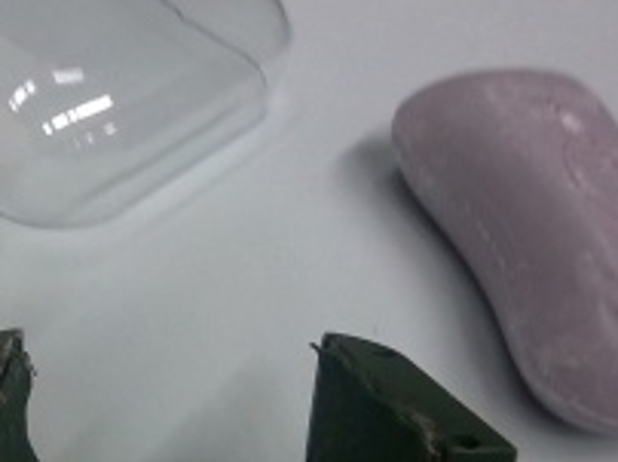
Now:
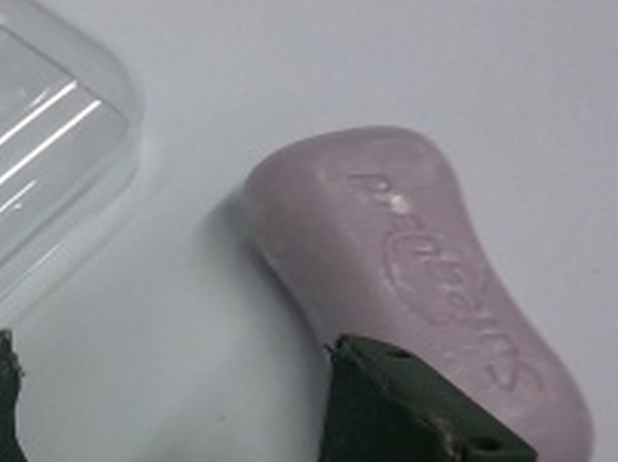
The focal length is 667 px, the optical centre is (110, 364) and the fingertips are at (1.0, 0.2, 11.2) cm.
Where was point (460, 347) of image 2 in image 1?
out of view
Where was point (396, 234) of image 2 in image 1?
[572, 147]
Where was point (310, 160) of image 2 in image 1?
[474, 81]
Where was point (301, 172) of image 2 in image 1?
[466, 91]
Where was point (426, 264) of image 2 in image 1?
[607, 175]
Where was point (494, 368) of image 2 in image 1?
out of view
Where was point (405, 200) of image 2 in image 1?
[576, 120]
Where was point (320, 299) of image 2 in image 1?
[490, 210]
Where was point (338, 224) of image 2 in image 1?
[512, 135]
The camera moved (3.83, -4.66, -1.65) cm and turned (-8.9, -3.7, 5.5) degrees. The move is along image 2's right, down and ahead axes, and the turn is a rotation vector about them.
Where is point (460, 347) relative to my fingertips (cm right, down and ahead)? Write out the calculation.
In image 1: out of view, so can't triangulate
Depth by eye ≈ 12.6 cm
Right of the camera = (x - centre x) · depth / focal length = (460 - 110) · 12.6 / 667 = 6.6 cm
Down from the camera = (y - centre y) · depth / focal length = (347 - 364) · 12.6 / 667 = -0.3 cm
From the fingertips = (right, down, depth) - fingertips = (6.6, -0.3, 12.6) - (1.0, 0.2, 11.2) = (5.6, -0.5, 1.4) cm
If I closed now, would that point be between the fingertips? no
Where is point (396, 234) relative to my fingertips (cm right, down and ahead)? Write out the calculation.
In image 1: (572, 147)
Lens distortion: small
Corrected for the turn = (572, 147) rotated by (8.9, 3.7, -5.5) degrees = (645, -42)
Shift in y = -42 - 234 = -276 px
Pixels from centre = -42 - 364 = -406 px
Depth = (focal length · move down - pixels from centre · move ahead) / shift = (667 · (-4.66) - (-406) · (-1.65)) / (-276) = (-3108.22 - 669.9) / (-276) = -3778.12 / (-276) = 13.7 cm
Right of the camera = (x - centre x) · depth / focal length = (396 - 110) · 13.7 / 667 = 5.9 cm
Down from the camera = (y - centre y) · depth / focal length = (234 - 364) · 13.7 / 667 = -2.7 cm
From the fingertips = (right, down, depth) - fingertips = (5.9, -2.7, 13.7) - (1.0, 0.2, 11.2) = (4.9, -2.9, 2.5) cm
If I closed now, would that point be between the fingertips? no
